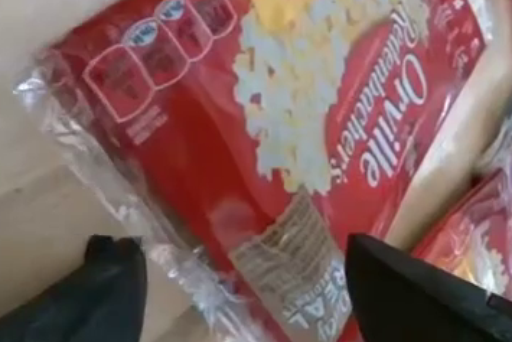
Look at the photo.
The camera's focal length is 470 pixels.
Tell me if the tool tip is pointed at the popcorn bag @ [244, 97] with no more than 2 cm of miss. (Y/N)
N
